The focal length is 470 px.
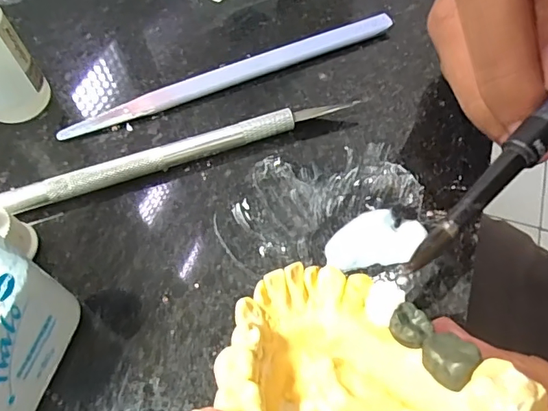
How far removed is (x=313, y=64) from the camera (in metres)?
0.195

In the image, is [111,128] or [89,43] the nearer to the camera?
[111,128]

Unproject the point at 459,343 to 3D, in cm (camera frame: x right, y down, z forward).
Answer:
(4.0, 3.0, 10.2)

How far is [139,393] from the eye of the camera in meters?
0.132

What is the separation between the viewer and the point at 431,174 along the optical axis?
0.164 meters

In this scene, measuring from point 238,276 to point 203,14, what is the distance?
0.419 ft

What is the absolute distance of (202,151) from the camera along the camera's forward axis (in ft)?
0.553

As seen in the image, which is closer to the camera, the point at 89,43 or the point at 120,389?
the point at 120,389

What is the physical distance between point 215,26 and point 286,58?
0.129 feet

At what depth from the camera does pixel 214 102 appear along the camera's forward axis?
186 millimetres

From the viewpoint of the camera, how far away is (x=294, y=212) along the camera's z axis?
0.159 meters

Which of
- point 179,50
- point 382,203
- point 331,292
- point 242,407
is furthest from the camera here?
point 179,50

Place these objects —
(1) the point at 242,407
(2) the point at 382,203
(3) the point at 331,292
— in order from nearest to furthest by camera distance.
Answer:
(1) the point at 242,407 < (3) the point at 331,292 < (2) the point at 382,203

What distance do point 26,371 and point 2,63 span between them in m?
0.107

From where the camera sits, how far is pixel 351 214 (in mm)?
157

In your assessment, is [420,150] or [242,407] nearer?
[242,407]

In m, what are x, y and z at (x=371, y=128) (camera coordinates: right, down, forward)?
(0.036, -0.029, 0.175)

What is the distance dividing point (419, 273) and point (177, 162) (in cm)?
9.0

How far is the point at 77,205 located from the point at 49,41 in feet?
0.297

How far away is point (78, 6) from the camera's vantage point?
22.2cm

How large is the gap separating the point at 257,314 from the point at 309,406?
0.023 m

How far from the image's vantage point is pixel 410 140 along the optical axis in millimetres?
171

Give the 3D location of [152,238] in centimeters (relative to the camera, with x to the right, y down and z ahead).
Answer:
(-4.0, 1.1, 15.7)
